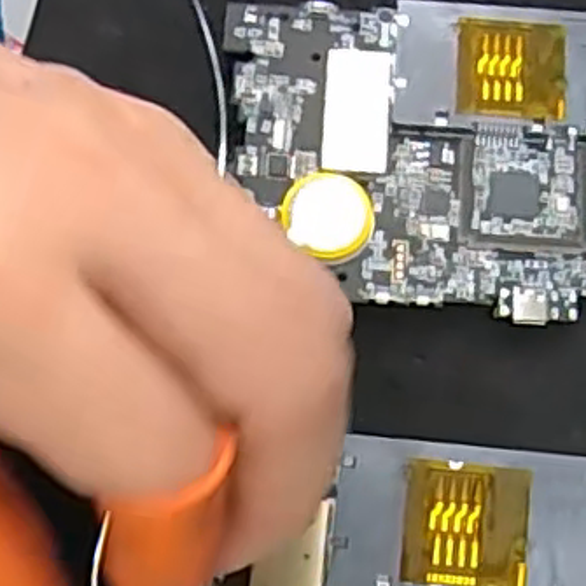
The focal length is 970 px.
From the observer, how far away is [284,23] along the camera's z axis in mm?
229

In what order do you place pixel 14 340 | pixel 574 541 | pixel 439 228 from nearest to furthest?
pixel 14 340 → pixel 574 541 → pixel 439 228

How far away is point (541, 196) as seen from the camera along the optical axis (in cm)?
21.5

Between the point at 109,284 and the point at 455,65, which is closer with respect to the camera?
the point at 109,284

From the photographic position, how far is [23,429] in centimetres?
13.6

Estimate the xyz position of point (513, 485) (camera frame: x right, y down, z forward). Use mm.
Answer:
(45, 39, 195)

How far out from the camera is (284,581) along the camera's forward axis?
7.52 inches

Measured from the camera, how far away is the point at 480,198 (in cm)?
21.6

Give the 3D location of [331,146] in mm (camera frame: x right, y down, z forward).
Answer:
(9, -33, 219)

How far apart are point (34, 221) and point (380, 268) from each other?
0.096 metres

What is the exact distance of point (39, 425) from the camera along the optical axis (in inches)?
5.30

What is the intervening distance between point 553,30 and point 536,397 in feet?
0.281

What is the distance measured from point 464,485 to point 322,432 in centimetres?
6.0

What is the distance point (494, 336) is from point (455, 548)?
47 millimetres

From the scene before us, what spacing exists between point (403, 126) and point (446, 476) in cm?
7.8

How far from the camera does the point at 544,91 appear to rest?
0.218 metres

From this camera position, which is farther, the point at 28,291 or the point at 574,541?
the point at 574,541

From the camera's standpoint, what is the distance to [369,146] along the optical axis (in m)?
0.219

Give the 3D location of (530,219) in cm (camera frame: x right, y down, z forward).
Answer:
(5.3, -1.6, 21.3)

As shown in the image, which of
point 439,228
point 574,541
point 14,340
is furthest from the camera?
point 439,228

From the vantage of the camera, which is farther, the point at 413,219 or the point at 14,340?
the point at 413,219

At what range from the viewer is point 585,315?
0.690ft

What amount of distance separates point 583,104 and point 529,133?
0.048ft
